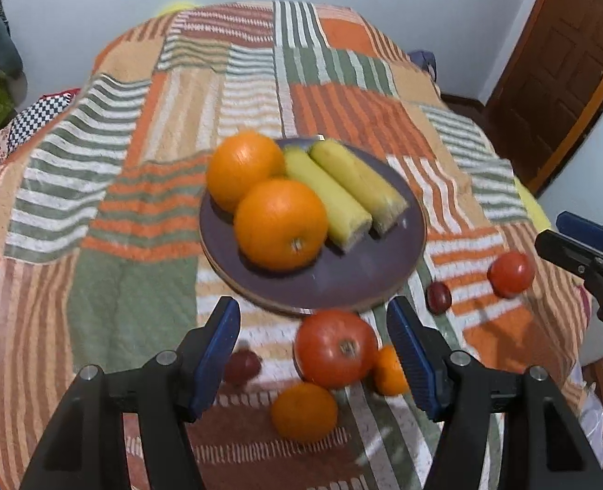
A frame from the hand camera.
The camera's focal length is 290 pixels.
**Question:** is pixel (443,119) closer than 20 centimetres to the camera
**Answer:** no

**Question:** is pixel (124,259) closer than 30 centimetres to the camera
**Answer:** yes

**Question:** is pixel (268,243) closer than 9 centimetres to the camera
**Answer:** no

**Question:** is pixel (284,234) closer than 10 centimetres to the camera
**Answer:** no

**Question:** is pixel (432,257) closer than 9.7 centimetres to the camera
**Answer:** no

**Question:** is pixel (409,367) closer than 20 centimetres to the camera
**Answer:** yes

